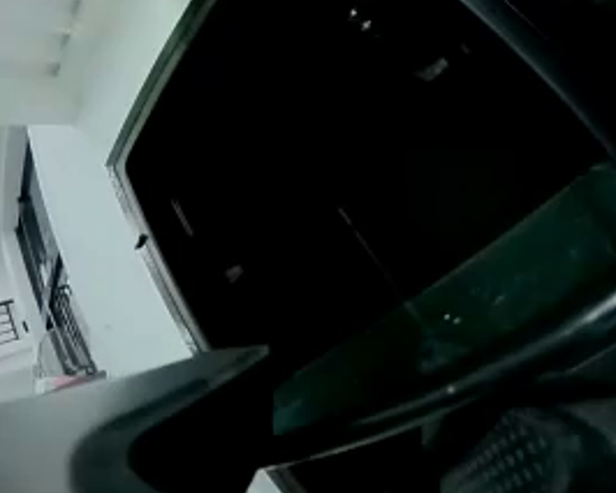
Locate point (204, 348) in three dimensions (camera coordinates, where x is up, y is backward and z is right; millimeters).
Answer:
(-90, -304, -89)

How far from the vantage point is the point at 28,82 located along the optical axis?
1.772 meters

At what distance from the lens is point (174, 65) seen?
259mm

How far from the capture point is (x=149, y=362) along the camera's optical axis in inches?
78.33

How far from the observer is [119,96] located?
1.589 m

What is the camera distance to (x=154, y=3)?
1.280 meters

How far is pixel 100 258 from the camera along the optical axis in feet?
6.934

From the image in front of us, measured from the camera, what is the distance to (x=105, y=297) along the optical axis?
2.209 m

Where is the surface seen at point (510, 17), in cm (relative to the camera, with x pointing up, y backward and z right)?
(10.2, -12.1, 9.2)

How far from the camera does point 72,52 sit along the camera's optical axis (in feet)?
5.677

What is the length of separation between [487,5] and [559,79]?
5.0 cm

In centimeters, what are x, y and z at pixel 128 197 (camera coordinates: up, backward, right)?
(4.4, -33.8, -18.4)

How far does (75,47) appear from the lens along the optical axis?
5.606ft
